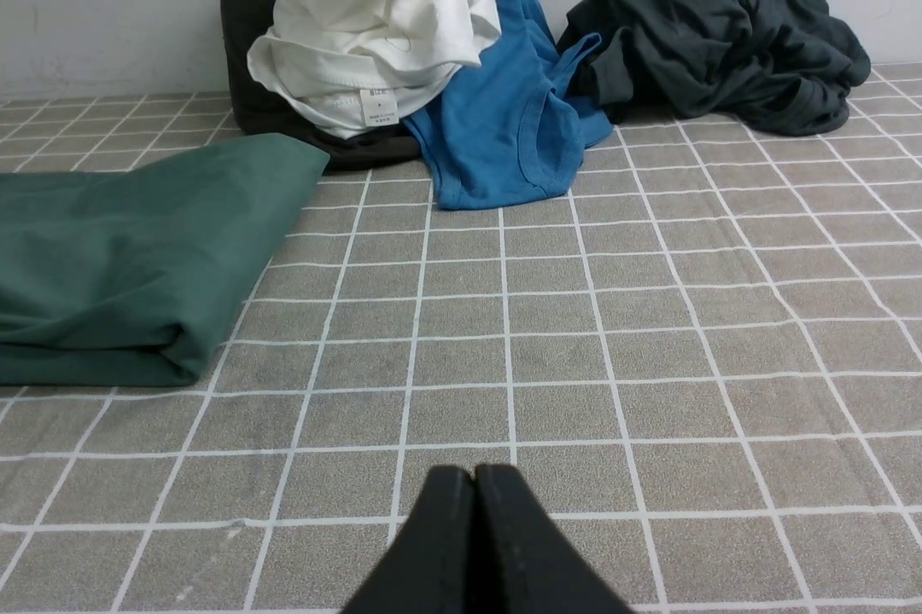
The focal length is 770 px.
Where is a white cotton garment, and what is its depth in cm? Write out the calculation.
Position in the image: (339, 48)
Edge pixels: (249, 69), (458, 69)
Size in pixels = 458 − 249 = 209 px
True size ≈ 16.4 cm
Distance = focal length × true size ÷ size in pixels = 770 × 16.4 ÷ 209 = 60.4 cm
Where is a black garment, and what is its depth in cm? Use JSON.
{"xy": [752, 58], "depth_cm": 64.9}
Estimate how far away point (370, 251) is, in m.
0.491
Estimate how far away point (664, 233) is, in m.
0.490
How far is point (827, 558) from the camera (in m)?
0.286
